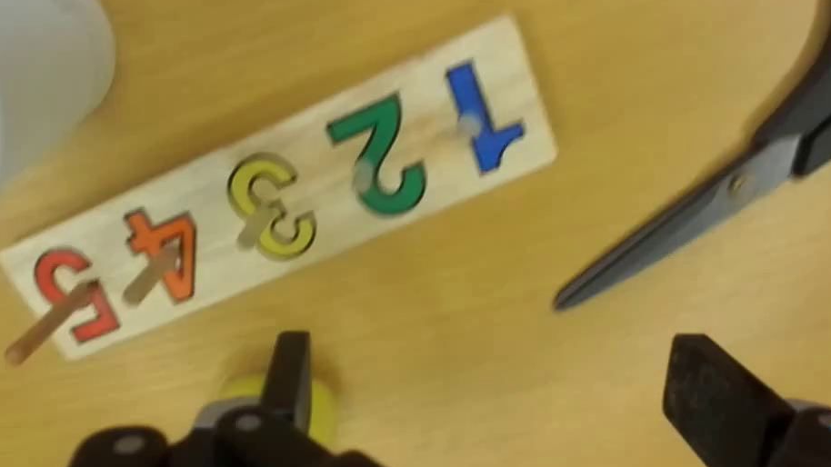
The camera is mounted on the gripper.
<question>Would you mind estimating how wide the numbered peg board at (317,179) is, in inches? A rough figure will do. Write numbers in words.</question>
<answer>Two inches</answer>
